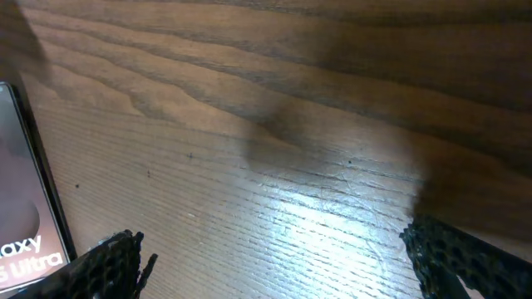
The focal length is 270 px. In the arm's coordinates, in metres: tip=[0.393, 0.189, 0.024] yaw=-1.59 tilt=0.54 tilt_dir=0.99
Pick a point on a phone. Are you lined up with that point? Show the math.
Phone: at (37, 250)
Spot straight below the gripper: (296, 213)
Error right in the image ≈ -0.218 m
Error up in the image ≈ -0.069 m
Image right, in the arm's axes = (cos(yaw), sin(yaw)) = (cos(-1.59), sin(-1.59)) = (-0.019, -1.000)
Image up, in the arm's axes = (-sin(yaw), cos(yaw)) = (1.000, -0.019)
Move = error right · image right + error up · image up = -0.218 · (-0.019, -1.000) + (-0.069) · (1.000, -0.019) = (-0.065, 0.219) m
Target = tip + move = (0.393, 0.189) + (-0.065, 0.219) = (0.328, 0.408) m
Length of the move = √((-0.065)² + 0.219²) = 0.228 m
Lined up (within 0.02 m)? 0.228 ≥ 0.02, so no
